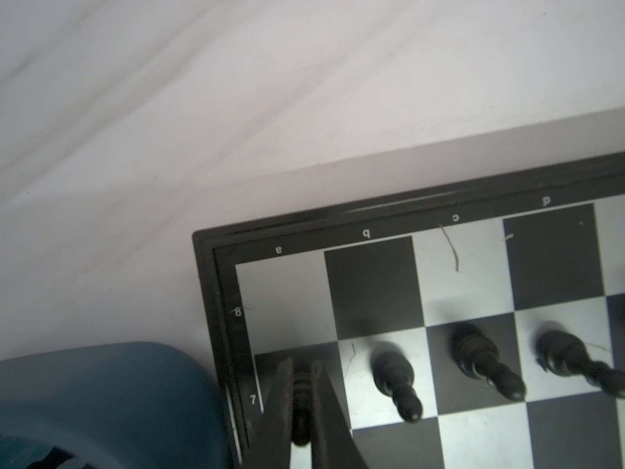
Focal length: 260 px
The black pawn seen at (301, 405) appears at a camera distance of 8.1 cm.
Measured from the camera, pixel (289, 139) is 12.3 cm away.
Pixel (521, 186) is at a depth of 10.4 cm.
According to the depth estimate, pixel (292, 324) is 10.8 cm from the camera.
